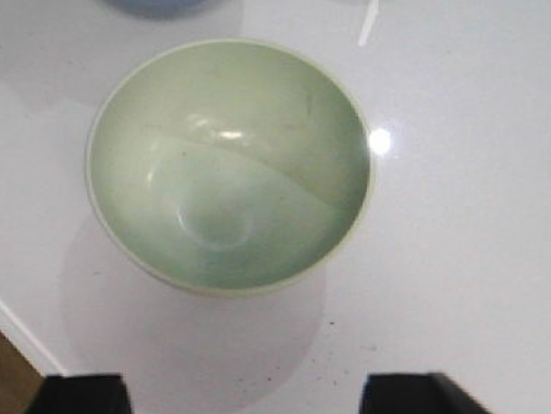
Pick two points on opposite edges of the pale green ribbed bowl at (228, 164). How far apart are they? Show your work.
True span ≈ 12.6 cm
Edges: (135, 72), (323, 260)
Span in pixels = √((323 − 135)² + (260 − 72)²) = 266 px
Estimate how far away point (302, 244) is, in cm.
35.2
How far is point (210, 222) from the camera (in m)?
0.368
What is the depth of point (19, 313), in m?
0.364
